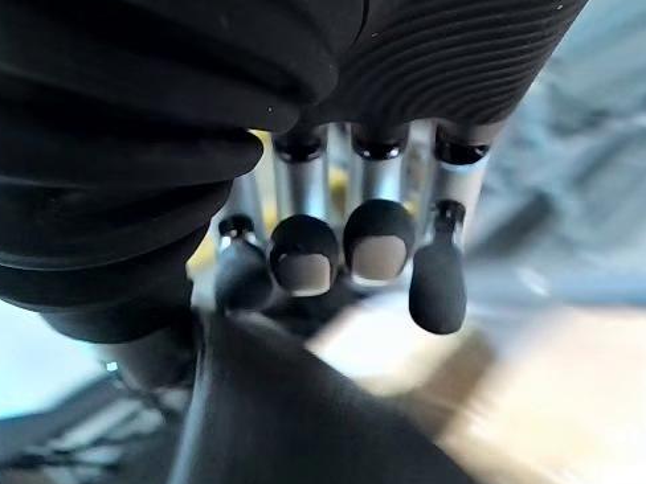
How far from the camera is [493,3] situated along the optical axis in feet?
0.24

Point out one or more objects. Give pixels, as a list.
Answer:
- dark housing (332, 476)

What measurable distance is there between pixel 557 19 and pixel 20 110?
9.3cm

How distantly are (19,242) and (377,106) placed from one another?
0.08m

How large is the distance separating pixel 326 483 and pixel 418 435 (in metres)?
0.03

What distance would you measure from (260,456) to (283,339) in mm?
35

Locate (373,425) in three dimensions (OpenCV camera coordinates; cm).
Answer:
(1.3, 4.7, 9.9)

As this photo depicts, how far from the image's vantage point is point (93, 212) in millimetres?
61

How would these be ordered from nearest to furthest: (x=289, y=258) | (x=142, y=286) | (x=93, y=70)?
1. (x=93, y=70)
2. (x=142, y=286)
3. (x=289, y=258)

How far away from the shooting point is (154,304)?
0.08 meters

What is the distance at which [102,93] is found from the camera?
0.05m

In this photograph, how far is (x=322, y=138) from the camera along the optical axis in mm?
110

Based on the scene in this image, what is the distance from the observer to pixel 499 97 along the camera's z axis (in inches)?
3.80

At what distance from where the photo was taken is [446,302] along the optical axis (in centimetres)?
12.3

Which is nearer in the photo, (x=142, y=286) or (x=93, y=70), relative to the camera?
(x=93, y=70)

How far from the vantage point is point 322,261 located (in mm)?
120

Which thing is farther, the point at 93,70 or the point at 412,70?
the point at 412,70

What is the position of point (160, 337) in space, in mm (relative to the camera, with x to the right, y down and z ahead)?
(-39, 23, 92)
